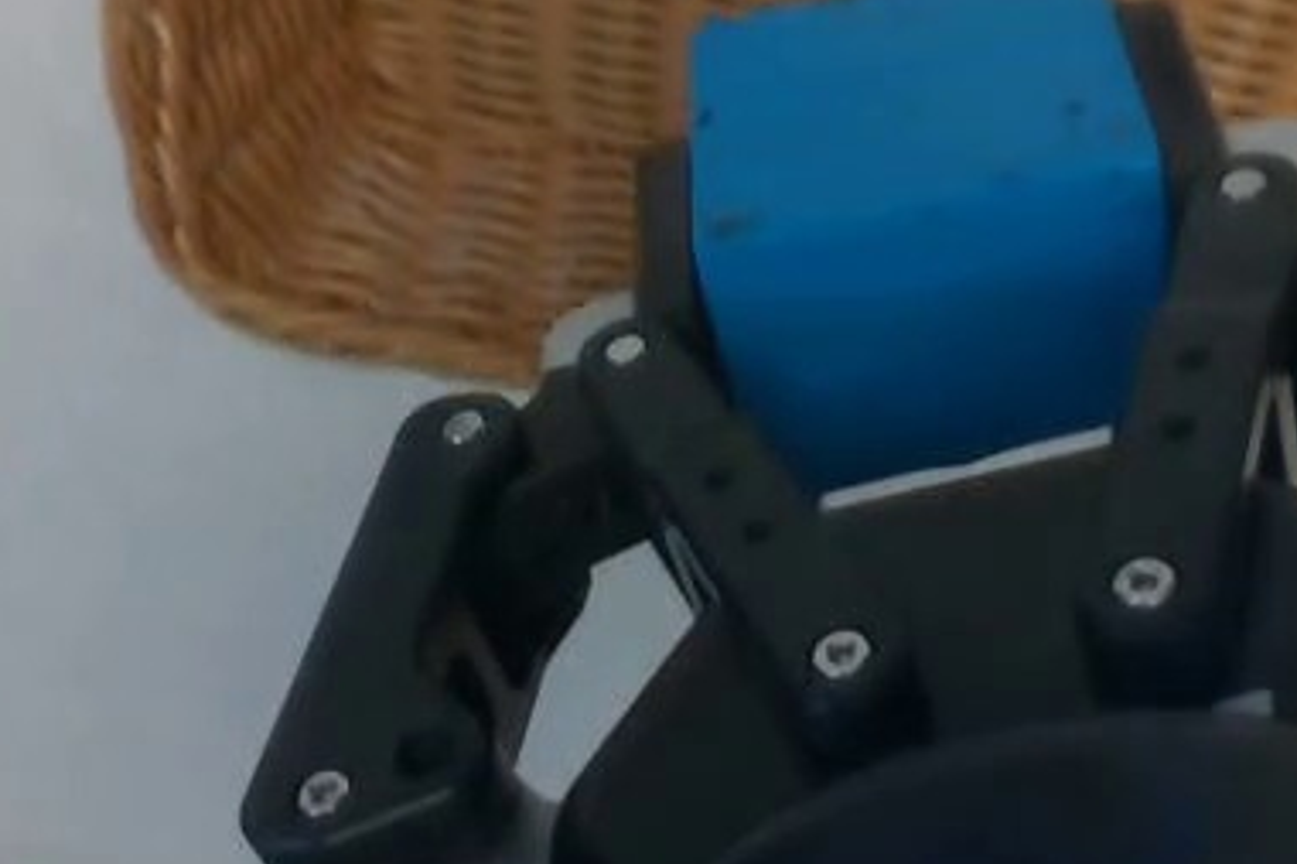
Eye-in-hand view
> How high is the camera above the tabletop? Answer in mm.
397 mm
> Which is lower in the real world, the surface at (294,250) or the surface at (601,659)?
The surface at (601,659)
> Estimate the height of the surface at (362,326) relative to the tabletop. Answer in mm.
55 mm
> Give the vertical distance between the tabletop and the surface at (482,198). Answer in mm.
23 mm
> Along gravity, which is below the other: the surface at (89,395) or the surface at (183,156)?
The surface at (89,395)
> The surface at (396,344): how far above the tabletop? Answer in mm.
57 mm
